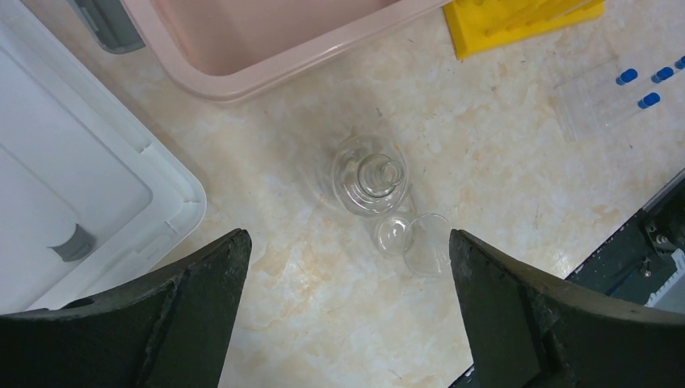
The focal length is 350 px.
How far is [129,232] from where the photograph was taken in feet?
0.98

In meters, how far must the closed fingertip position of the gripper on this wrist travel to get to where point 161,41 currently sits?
0.14

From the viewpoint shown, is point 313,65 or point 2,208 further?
point 2,208

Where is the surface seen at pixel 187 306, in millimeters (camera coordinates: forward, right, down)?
(93, -43, 30)

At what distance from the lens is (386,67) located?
37.6 centimetres

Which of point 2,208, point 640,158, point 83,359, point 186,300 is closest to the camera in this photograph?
point 83,359

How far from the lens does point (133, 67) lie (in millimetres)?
304

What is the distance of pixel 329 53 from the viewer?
0.698ft

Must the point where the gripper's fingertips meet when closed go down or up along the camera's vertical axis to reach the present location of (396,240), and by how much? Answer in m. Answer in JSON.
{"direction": "down", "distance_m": 0.031}

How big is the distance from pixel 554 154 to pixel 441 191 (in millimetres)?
175

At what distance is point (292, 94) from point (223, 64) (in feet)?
0.22

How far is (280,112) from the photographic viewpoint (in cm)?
34.3

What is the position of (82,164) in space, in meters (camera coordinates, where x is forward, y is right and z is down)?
(0.290, -0.223, -0.025)

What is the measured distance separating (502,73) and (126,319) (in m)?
0.46

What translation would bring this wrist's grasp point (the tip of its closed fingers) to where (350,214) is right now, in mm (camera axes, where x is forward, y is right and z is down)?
(216, 2, 2)

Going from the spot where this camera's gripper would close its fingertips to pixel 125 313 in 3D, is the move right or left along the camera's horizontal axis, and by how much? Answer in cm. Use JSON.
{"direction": "left", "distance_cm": 4.3}

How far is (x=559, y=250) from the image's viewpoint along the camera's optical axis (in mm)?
452

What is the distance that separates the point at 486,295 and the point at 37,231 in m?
0.34

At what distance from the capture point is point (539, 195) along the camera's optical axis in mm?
441

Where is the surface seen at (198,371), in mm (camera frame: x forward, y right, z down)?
(99, -43, 51)

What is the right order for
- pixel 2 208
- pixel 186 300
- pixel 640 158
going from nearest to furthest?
pixel 186 300 → pixel 2 208 → pixel 640 158

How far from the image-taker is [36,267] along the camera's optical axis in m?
0.28

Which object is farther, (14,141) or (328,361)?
(328,361)

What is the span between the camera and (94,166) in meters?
0.29

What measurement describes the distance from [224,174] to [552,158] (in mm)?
401

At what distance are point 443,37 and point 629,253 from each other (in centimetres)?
39.9

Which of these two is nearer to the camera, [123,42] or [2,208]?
[123,42]
